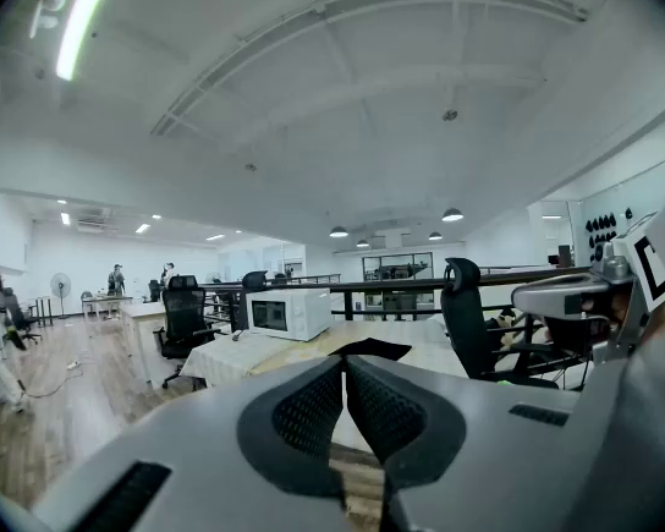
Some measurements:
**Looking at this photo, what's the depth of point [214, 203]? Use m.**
2.99 m.

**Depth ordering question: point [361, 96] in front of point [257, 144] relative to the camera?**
Yes.

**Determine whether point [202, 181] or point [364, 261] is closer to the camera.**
Point [202, 181].

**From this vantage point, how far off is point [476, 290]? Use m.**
0.82 m.

